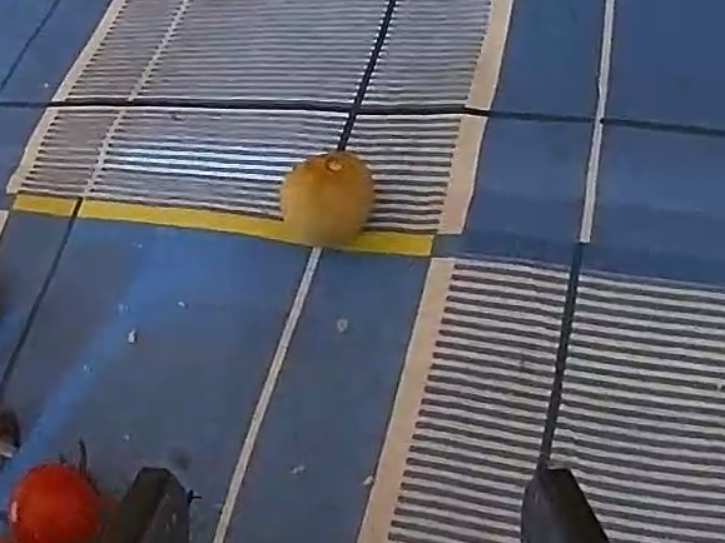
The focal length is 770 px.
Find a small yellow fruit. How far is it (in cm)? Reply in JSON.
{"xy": [331, 192], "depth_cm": 21.4}
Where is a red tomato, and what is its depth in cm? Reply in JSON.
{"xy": [53, 513], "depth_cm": 18.8}
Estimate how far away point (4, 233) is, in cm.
27.1
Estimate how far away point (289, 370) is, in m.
0.211
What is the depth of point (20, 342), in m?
0.244
